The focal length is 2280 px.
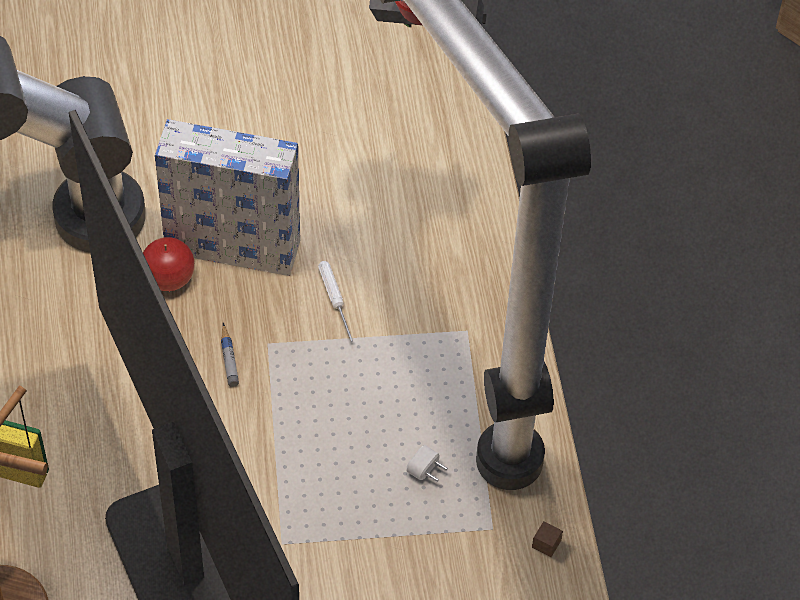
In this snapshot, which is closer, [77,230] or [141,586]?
[141,586]

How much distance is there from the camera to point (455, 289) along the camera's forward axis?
9.493 feet

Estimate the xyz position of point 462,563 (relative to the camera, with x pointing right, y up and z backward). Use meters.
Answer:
(0.073, -0.309, -2.678)

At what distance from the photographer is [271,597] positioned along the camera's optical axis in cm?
224.0

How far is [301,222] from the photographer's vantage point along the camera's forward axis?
2.946 meters

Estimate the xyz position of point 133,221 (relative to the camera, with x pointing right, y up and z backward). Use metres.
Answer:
(-0.339, 0.100, -2.899)

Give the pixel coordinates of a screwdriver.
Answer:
(333, 290)

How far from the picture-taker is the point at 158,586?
2.641 meters

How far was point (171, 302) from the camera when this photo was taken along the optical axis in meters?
2.872

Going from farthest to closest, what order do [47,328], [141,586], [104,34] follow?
[104,34]
[47,328]
[141,586]

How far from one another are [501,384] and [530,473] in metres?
0.171

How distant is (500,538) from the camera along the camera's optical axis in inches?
106.21

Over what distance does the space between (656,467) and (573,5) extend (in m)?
0.981

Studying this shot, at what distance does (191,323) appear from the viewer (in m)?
2.856

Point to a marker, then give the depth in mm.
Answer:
[229,358], 2812 mm

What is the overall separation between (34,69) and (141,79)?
5.73 inches

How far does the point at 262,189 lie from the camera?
9.037 ft

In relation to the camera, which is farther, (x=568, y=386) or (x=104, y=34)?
(x=568, y=386)

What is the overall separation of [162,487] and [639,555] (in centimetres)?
125.1
